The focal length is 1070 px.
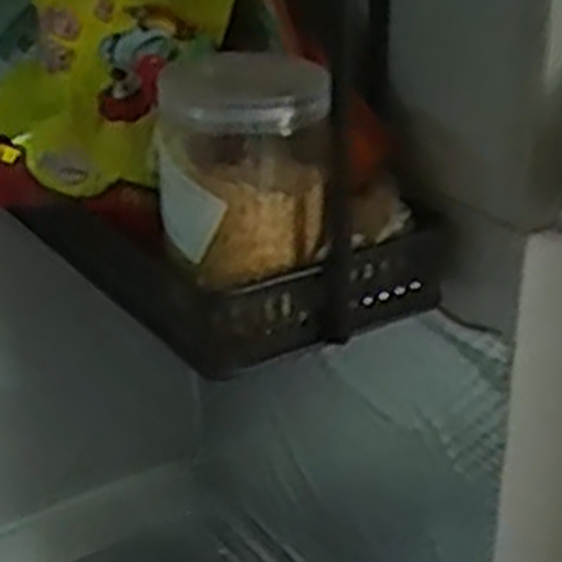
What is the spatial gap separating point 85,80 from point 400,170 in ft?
0.59

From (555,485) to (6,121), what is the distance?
398mm

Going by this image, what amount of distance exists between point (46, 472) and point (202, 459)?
0.19 meters

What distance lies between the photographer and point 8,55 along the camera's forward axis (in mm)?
660

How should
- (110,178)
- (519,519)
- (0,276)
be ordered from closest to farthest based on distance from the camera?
(110,178) → (519,519) → (0,276)

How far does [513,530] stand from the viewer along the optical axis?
2.157 ft

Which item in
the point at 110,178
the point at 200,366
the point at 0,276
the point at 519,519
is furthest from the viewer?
the point at 0,276

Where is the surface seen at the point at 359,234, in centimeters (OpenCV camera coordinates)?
(4.0, -2.3, 55.2)

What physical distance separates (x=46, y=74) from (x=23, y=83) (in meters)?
0.02

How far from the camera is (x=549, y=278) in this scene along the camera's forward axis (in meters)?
0.58

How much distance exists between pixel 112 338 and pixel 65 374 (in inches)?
2.33

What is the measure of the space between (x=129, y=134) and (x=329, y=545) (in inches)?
15.18

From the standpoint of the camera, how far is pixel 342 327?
0.57m

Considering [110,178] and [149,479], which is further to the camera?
[149,479]

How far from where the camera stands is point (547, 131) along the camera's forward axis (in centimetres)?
53.5

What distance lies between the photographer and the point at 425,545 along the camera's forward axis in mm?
714

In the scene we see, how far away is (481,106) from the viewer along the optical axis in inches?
22.29

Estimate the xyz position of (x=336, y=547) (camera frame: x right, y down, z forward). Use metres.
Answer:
(0.043, 0.208, 0.824)

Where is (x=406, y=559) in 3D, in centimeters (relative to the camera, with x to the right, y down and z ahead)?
(8.9, 19.7, 74.9)

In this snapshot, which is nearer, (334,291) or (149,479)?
(334,291)

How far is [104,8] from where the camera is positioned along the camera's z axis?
61.4 cm

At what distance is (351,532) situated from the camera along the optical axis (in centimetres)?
80.9
